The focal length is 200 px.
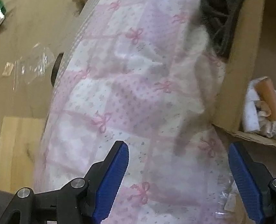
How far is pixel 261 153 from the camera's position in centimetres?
19.7

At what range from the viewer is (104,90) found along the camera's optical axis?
0.24 metres

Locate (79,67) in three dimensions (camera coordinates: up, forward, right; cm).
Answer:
(6.4, 28.2, -8.9)

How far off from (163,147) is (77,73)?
165 millimetres

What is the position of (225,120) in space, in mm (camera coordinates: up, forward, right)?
(-9, 165, 78)

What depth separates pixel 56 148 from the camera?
0.721 ft

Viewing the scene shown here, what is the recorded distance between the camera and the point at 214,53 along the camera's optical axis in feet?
0.82

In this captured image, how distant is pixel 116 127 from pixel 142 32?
0.432 ft

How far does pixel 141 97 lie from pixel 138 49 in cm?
7.2

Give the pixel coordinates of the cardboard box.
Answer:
(248, 46)

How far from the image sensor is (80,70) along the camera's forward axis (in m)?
0.28

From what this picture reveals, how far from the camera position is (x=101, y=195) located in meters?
0.08

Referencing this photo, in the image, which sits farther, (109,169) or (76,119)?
(76,119)

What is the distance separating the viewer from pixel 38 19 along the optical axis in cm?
101.1

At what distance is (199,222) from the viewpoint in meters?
0.18

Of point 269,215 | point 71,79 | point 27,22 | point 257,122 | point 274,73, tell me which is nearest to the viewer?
point 269,215

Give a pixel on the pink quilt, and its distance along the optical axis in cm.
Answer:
(129, 73), 24.1 cm

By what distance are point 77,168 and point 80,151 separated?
0.02 m

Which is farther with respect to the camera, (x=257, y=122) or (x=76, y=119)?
(x=76, y=119)
